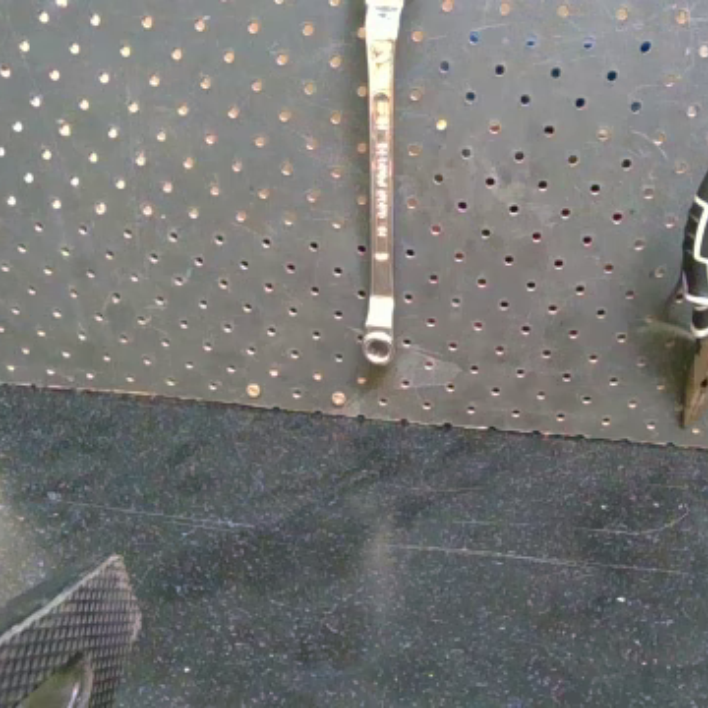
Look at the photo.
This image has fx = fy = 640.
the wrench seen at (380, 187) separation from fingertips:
25.4 centimetres
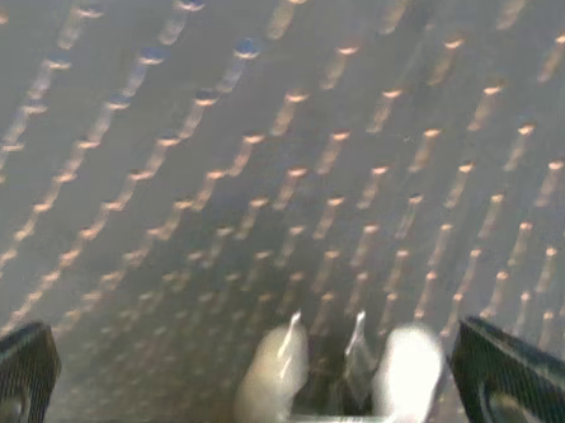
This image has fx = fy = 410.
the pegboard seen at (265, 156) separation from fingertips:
5.8 centimetres
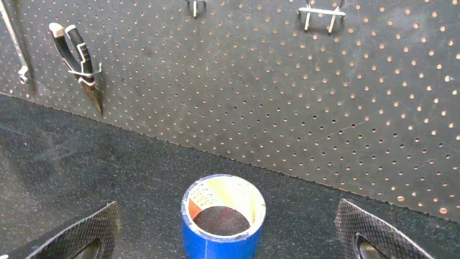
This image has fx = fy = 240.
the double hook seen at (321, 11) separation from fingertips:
27.9 centimetres
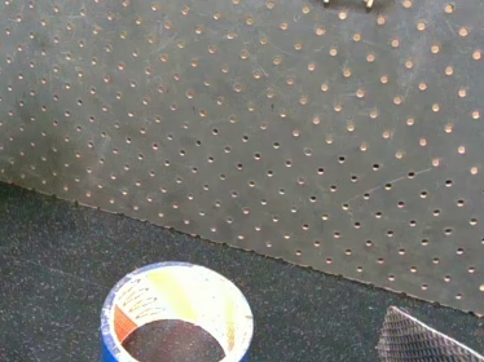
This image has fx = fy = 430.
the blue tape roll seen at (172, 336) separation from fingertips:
21.0 centimetres
